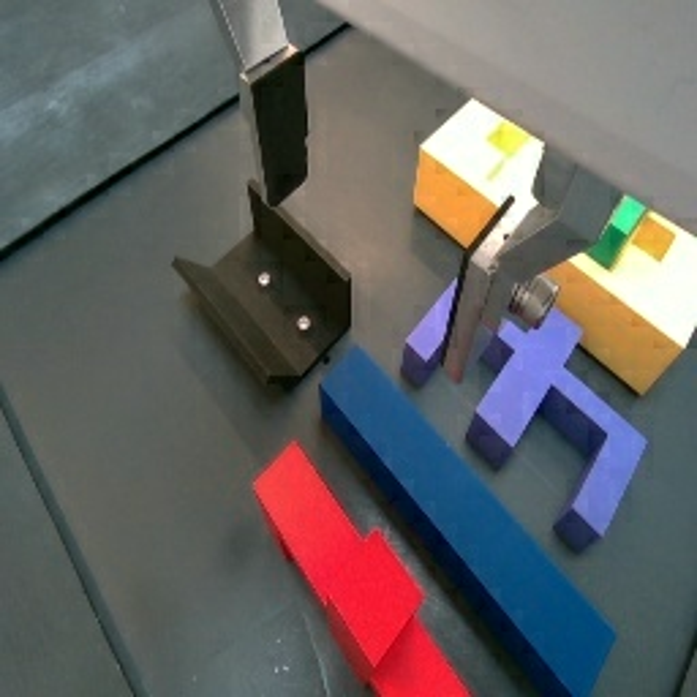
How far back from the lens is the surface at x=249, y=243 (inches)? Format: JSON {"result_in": 15.4}
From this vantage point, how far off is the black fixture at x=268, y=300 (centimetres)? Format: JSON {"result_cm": 36.3}
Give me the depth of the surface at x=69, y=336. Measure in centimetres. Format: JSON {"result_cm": 35.4}
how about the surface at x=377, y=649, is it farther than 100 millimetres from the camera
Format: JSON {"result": true}
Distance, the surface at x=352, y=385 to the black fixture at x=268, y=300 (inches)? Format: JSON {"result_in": 4.3}
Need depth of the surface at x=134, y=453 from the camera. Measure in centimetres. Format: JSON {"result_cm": 31.1}
